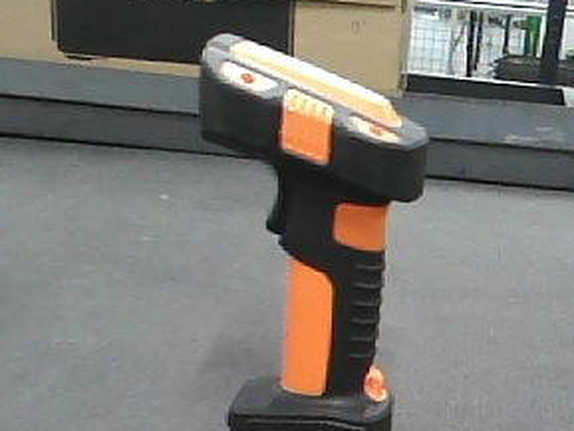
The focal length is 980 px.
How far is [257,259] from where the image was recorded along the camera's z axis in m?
0.719

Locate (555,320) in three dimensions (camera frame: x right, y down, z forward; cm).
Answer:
(17.6, 6.9, 62.7)

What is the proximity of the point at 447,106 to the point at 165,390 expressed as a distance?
0.546m

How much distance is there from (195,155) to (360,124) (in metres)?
0.624

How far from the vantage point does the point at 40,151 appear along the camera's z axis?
3.302ft

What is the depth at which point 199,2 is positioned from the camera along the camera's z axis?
1025 mm

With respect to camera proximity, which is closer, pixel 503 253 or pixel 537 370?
pixel 537 370

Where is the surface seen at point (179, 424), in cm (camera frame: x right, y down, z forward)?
(-5.1, 10.1, 47.9)

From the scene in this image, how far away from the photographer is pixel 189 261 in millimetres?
709

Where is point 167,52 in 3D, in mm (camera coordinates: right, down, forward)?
(-119, -166, 1044)

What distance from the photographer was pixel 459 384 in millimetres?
530

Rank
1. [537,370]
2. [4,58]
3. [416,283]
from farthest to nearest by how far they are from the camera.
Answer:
[4,58] > [416,283] > [537,370]

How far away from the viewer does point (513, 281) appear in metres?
0.697

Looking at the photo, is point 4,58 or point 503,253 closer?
point 503,253

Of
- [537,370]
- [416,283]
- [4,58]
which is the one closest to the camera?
[537,370]

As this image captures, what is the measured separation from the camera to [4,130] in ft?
3.500

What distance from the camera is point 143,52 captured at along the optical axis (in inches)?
41.25

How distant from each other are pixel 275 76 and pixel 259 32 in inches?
24.54

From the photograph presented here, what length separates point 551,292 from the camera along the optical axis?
67.7cm

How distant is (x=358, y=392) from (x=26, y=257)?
1.100ft

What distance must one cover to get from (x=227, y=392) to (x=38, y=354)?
0.364 feet

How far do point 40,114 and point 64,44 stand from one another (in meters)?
0.075
